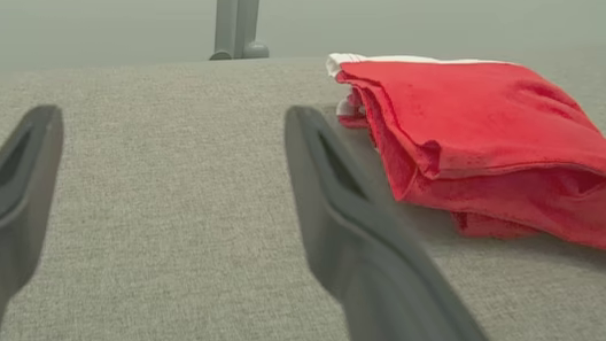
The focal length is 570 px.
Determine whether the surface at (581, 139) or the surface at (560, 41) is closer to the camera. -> The surface at (581, 139) is in front.
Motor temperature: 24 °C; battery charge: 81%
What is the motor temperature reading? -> The motor temperature reads 24 °C.
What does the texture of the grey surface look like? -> A fine, speckled woven texture.
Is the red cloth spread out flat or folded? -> The red cloth is folded up.
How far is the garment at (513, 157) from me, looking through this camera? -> Around 12 inches.
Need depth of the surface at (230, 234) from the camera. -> Approximately 12 inches.
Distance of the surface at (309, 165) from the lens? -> Its depth is about 4 inches.
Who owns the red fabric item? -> The photo can't show who owns it.
